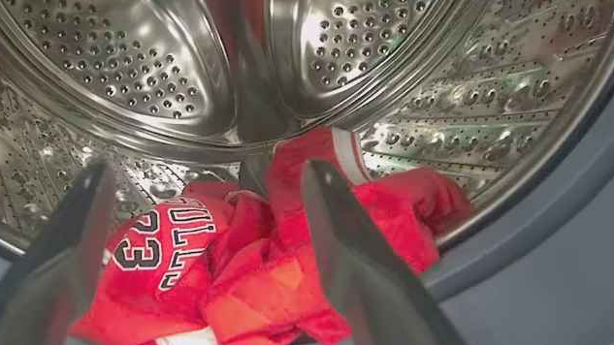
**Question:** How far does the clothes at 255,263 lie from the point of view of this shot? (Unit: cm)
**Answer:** 20.6 centimeters

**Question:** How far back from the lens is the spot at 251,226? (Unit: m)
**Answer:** 0.223 meters

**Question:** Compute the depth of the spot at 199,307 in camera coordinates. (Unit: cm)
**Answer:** 20.8 centimeters

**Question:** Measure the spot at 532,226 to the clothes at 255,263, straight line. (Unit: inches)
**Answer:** 4.1 inches

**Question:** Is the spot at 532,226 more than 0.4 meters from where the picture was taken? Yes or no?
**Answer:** no

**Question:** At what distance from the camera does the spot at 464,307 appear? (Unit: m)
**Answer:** 0.197 meters

